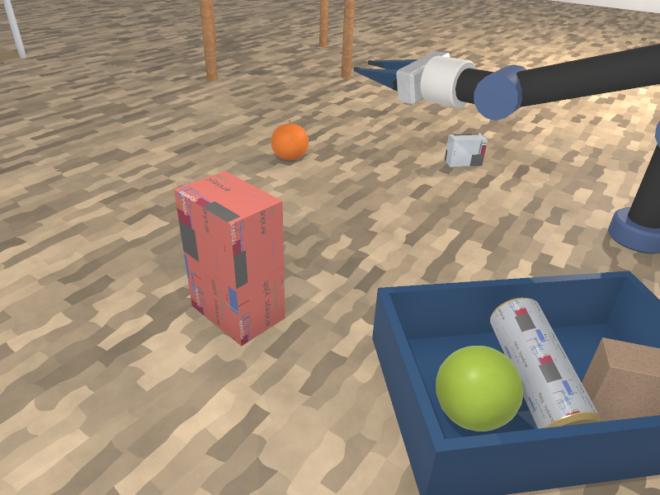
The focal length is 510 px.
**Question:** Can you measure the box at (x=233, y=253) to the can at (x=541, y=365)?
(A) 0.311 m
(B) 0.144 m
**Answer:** A

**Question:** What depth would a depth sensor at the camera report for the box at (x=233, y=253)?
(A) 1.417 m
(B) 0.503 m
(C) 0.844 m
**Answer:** B

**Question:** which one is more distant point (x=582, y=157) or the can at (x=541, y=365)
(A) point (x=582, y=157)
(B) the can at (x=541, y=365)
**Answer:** A

